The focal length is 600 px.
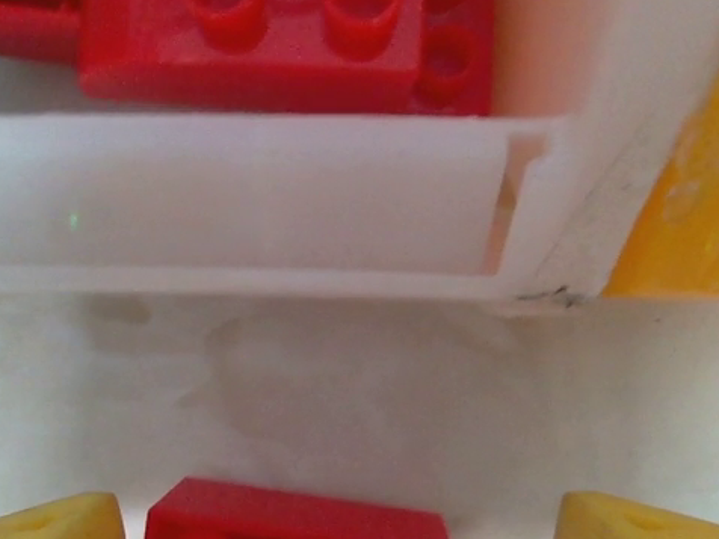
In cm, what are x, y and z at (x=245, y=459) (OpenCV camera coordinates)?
(-2.2, 3.7, 11.2)

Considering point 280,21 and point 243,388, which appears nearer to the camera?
point 280,21

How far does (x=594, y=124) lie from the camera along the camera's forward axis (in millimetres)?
64

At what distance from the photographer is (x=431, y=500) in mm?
111

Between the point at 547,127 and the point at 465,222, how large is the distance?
0.015 m

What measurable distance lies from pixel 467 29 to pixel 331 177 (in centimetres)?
3.2

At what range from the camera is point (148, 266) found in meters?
0.082

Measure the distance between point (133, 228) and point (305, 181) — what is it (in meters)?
0.024

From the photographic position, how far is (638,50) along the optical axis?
0.188 ft

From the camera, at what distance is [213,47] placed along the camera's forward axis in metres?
0.075

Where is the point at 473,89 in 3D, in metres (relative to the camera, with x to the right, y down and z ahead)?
(0.016, -0.025, 0.086)

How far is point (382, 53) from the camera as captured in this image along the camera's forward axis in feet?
0.244

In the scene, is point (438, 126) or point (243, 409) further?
point (243, 409)

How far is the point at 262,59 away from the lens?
0.245 ft

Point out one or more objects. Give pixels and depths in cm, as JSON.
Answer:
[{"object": "white container", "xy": [201, 201], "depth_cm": 7.5}]

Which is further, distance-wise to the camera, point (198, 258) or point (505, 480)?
point (505, 480)

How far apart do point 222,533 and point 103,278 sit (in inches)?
1.69

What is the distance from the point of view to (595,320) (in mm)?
113
